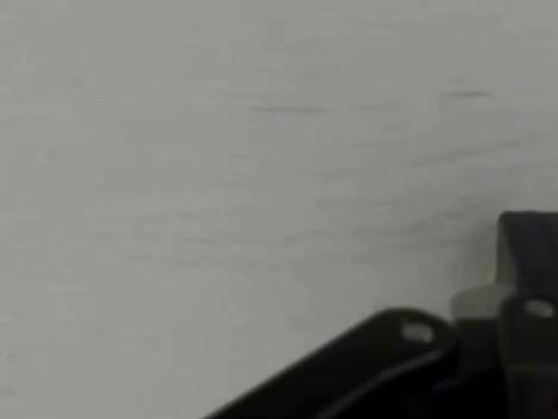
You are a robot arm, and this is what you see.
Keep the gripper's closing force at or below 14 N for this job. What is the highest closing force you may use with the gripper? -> The highest closing force I may use is 14 N.
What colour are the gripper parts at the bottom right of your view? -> Black
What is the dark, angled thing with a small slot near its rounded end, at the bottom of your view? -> Part of your gripper
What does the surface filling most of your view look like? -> It is a plain, pale grey or off-white surface with faint dark streaks.
Report the point-to-point distance between pixel [124, 143] and pixel [521, 197]. Use inches. No need to be exact. Just the number. -> 3
how far is it the white tabletop at [96, 122] to pixel [433, 56]
Use inches. No need to be exact. Just the number. -> 3
